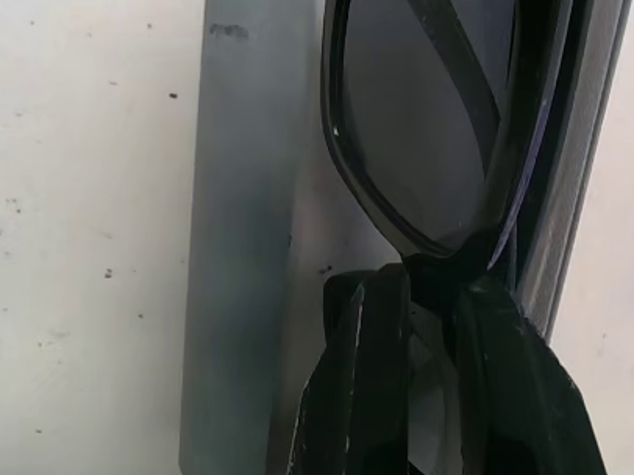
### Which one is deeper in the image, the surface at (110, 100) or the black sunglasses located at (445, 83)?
I think the surface at (110, 100).

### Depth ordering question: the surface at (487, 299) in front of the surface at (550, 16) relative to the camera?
no

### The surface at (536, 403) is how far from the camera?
Looks like 3.2 in.

